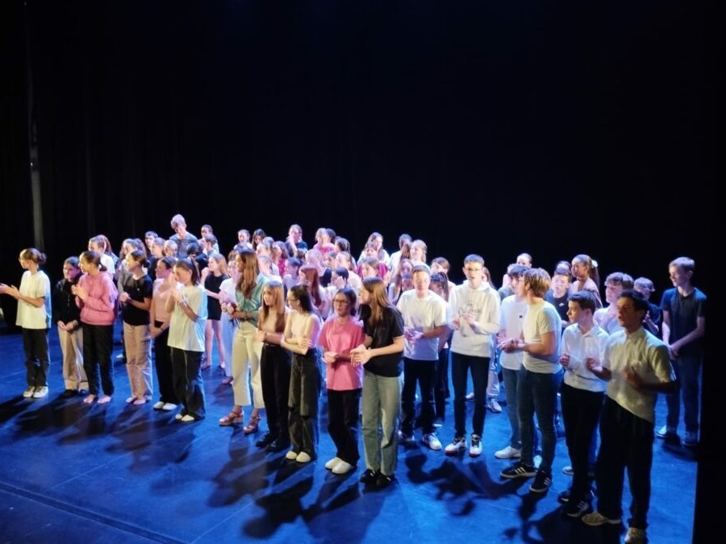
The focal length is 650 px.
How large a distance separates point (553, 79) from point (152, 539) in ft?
26.8

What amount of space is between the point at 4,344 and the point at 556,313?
8812 millimetres

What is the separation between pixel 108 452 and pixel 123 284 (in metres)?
1.92

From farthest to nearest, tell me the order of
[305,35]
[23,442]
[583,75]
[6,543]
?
1. [305,35]
2. [583,75]
3. [23,442]
4. [6,543]

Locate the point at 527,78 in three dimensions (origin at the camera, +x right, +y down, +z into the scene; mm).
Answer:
(2441, -2883, 9825)

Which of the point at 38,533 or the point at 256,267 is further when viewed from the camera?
the point at 256,267

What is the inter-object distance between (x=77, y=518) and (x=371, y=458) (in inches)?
86.5

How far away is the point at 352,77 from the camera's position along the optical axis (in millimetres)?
11329

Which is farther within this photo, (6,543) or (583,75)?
(583,75)

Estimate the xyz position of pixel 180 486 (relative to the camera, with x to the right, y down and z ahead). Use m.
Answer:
(-1.45, 1.70, 5.12)

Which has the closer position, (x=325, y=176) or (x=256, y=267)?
(x=256, y=267)

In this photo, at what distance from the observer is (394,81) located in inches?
432

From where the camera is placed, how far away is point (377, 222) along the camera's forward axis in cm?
1155

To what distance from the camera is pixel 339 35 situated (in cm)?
1133

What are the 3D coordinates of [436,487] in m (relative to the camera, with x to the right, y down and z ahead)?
(0.57, 1.68, 5.12)

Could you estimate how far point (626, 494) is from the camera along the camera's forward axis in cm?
518

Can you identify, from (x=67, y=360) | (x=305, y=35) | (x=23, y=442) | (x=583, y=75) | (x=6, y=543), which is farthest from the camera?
(x=305, y=35)

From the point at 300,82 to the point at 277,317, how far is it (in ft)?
24.3

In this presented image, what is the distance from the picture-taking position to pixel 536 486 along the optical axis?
5.03 m

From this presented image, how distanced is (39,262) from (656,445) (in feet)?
21.6

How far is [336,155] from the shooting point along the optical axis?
463 inches

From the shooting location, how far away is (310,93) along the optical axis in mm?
11865

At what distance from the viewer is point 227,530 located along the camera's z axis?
4447 millimetres
